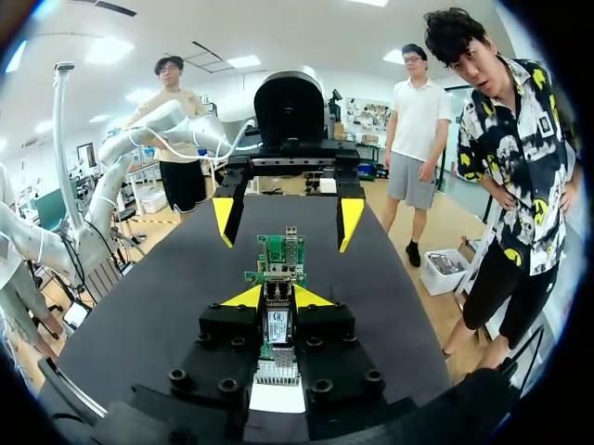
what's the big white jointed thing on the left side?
a robot arm
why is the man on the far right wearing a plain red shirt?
his shirt isn't plain red, it's a black and white print with yellow patches.
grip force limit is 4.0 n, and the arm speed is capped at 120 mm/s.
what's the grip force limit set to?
4.0 n
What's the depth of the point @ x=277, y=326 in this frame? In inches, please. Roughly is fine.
4
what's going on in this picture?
a robot gripper with yellow-tipped fingers is over a dark table with green electronics on it, while a few people stand around watching in a bright lab.
